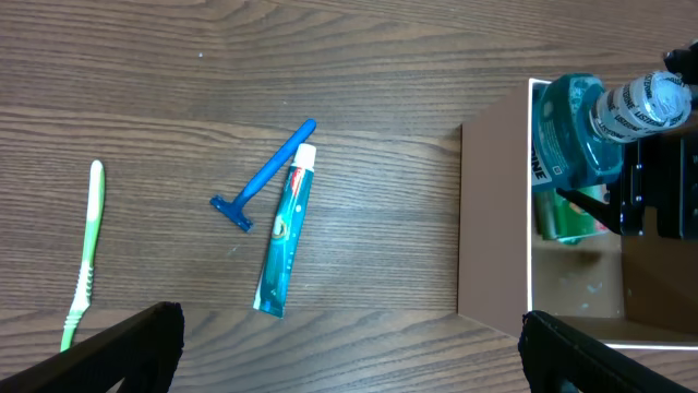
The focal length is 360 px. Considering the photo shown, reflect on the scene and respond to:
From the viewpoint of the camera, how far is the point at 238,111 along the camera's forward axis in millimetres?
316

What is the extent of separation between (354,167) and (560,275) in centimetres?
23.1

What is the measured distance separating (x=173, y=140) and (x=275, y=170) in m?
0.091

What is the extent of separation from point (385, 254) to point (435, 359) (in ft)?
0.342

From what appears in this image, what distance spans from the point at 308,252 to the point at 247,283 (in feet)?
0.187

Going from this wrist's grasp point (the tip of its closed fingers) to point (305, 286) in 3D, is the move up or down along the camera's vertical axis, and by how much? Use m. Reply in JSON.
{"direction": "down", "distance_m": 0.043}

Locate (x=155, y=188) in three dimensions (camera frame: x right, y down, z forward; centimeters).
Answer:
(-16.3, -0.8, 29.5)

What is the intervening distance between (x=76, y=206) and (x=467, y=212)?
331mm

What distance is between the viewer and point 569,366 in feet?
0.243

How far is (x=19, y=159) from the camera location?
0.280 metres

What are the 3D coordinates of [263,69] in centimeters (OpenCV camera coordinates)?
(-8.0, -11.8, 32.4)

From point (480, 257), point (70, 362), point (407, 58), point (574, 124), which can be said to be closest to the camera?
point (70, 362)

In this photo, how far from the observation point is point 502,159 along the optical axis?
0.276 meters

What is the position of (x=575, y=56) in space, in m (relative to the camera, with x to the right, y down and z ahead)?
(0.249, -0.156, 0.388)

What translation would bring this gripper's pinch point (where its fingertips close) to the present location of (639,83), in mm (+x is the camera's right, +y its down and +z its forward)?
(153, -94, 89)

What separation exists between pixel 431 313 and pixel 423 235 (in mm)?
72

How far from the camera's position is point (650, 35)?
410 millimetres

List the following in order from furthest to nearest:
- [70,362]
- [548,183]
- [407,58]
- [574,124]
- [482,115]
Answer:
1. [407,58]
2. [482,115]
3. [548,183]
4. [574,124]
5. [70,362]

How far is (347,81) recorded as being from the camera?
0.338 m

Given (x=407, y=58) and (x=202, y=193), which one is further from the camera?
(x=407, y=58)

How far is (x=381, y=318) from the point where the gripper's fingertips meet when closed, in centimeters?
23.3

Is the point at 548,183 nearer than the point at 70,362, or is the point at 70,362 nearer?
the point at 70,362

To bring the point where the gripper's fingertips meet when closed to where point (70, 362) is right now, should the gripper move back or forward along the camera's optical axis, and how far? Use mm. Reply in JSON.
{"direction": "back", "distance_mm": 34}

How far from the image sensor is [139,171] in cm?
29.4

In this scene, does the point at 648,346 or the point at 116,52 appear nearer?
the point at 648,346

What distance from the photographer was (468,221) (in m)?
0.321

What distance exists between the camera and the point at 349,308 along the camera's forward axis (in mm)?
310
